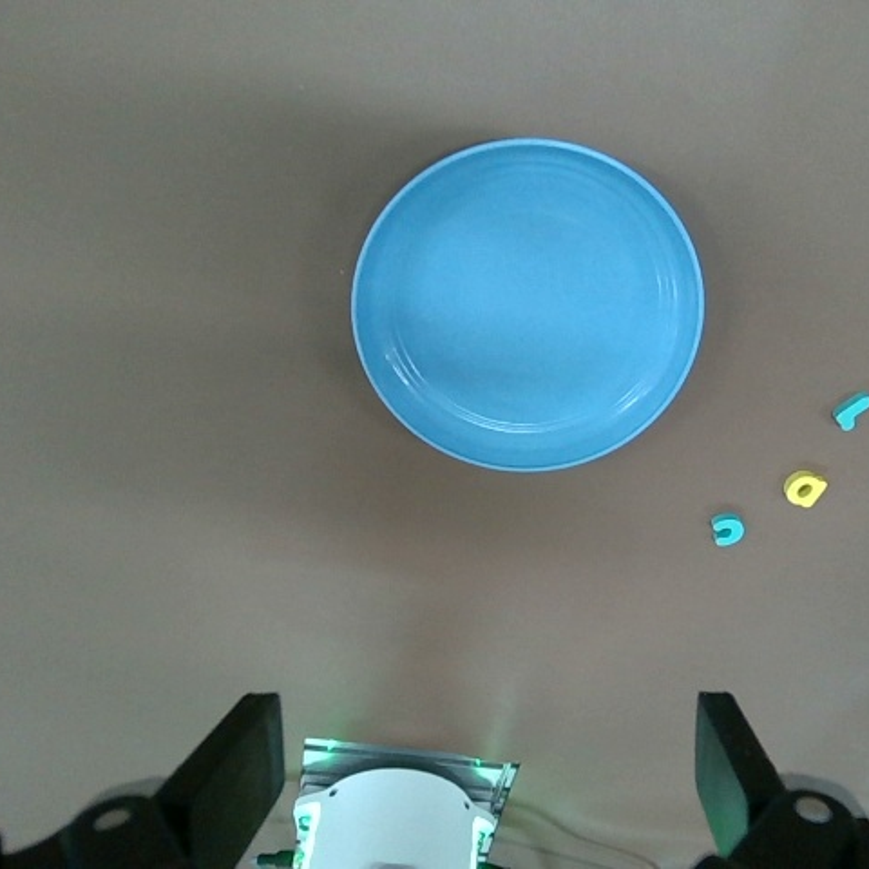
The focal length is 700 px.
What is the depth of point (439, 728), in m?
0.622
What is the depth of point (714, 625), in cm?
56.9
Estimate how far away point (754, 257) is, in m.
0.407
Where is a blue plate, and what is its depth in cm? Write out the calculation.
Location: (527, 281)
Opposite edges: (352, 305), (703, 305)
Span in the image = 703 - 352 = 351 px
Physical span ~ 19.5 cm
Depth = focal length * physical span / span in the image = 700 * 19.5 / 351 = 38.9 cm
